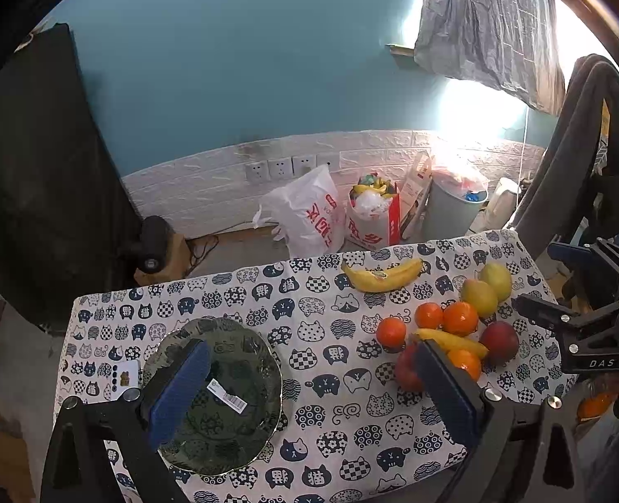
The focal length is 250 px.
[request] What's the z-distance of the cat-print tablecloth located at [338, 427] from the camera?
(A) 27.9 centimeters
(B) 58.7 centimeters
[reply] A
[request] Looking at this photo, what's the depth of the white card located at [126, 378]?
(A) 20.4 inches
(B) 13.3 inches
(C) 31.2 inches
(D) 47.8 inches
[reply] B
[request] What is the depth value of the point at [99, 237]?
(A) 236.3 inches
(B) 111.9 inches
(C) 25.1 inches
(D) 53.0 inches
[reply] C
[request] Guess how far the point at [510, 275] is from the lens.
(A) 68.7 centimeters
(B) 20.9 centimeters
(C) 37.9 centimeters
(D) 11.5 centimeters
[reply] C
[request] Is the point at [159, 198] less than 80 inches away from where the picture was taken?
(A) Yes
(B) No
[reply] A
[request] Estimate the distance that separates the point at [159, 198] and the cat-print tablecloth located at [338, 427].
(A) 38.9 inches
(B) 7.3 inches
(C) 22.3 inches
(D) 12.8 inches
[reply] A
